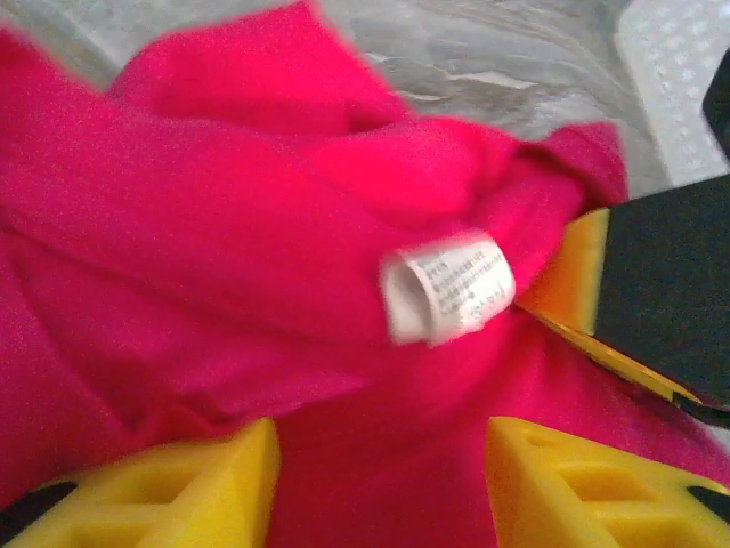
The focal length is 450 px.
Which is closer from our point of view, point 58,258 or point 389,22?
point 58,258

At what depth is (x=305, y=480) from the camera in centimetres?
9.5

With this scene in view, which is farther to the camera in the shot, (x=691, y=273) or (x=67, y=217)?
(x=691, y=273)

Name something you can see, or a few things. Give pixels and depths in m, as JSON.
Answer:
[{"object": "small white label", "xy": [447, 285], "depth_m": 0.091}]

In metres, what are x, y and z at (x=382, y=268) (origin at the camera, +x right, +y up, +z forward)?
(0.002, 0.001, 0.091)

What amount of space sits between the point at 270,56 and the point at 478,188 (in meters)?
0.07

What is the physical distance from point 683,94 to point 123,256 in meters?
0.33

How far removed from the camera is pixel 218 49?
10.8 cm

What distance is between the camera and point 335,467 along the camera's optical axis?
97 millimetres

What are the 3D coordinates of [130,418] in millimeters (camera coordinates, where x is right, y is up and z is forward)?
(-41, -24, 75)

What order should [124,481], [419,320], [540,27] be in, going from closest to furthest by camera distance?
1. [124,481]
2. [419,320]
3. [540,27]

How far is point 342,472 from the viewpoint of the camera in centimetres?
9.8

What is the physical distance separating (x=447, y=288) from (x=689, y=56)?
0.910 ft

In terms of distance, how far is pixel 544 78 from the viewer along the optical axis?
0.24 meters

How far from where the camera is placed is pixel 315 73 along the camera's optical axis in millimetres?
124

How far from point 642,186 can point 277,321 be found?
275mm

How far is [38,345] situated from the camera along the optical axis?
70mm

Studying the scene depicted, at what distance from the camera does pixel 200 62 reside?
106 mm
